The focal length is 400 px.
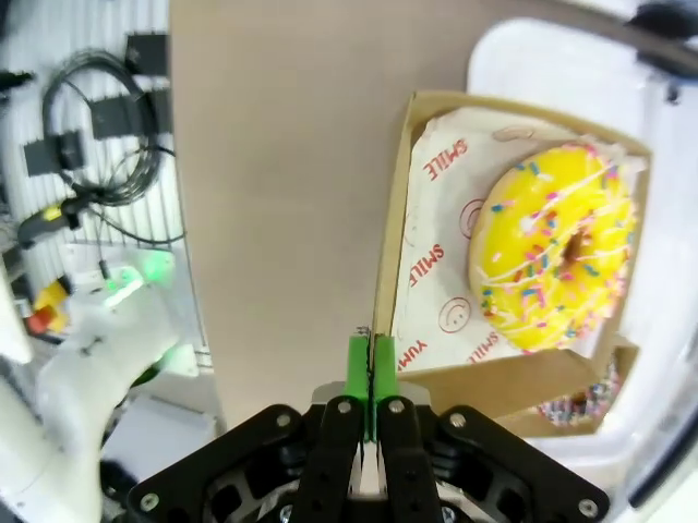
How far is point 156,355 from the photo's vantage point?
54.7 centimetres

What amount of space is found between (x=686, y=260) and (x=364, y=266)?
322 mm

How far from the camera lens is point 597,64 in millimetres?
224

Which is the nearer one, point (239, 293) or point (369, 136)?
point (369, 136)

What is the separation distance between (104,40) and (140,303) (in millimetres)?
383

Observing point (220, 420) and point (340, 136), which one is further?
point (220, 420)

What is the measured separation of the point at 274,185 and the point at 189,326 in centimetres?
36.7

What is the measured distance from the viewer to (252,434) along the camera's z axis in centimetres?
9.7

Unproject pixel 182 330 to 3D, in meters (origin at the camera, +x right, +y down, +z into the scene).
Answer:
(-0.270, 0.098, 0.594)

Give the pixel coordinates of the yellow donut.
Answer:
(556,256)

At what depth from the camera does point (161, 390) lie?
1780 mm

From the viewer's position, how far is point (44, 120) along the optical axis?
1.464 ft

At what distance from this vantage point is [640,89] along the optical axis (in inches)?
8.95

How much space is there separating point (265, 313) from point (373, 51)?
0.258 m

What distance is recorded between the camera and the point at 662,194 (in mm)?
266

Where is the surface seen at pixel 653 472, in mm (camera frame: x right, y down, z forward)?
(185, 124, 167)

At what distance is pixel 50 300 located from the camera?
55.8 cm

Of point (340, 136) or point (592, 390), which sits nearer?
point (340, 136)
